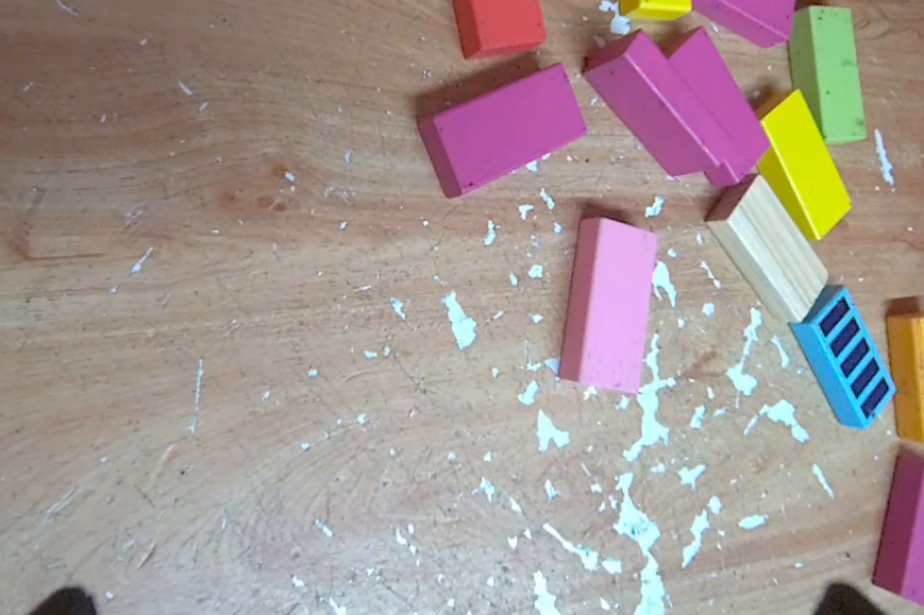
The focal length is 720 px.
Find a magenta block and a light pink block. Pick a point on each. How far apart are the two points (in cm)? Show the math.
Magenta block: pixel (509, 126), depth ≈ 25.9 cm
Light pink block: pixel (616, 251), depth ≈ 27.6 cm
Difference in the image plane ≈ 6.0 cm
Depth difference = 27.6 - 25.9 = 1.7 cm
Distance = sqrt(difference in the image plane^2 + depth difference^2) = sqrt(6.0^2 + 1.7^2) = 6.2 cm
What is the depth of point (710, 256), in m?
0.315
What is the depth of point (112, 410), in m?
0.212
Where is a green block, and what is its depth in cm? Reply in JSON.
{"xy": [821, 38], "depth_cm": 33.5}
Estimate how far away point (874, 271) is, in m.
0.360
